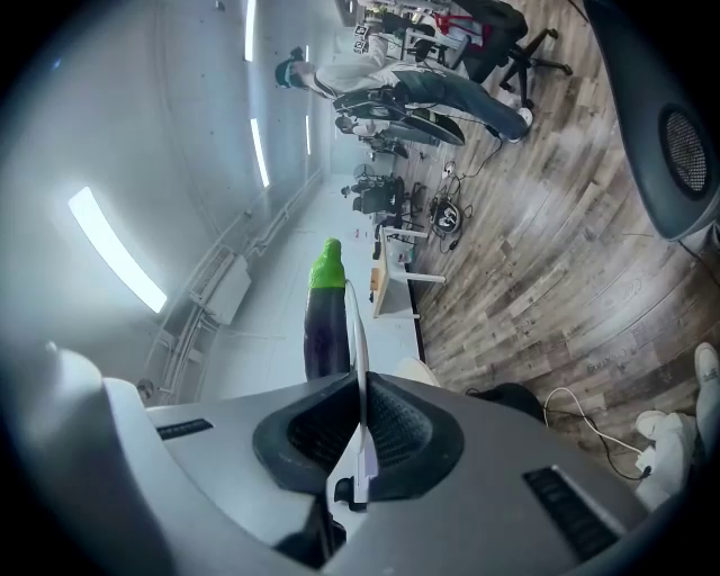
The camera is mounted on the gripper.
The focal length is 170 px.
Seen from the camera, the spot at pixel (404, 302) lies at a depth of 2.81m.
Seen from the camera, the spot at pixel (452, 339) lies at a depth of 1.65m.
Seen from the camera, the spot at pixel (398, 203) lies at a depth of 2.80m.
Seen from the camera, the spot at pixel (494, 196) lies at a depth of 1.09m.
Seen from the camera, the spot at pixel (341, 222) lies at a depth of 4.32m.
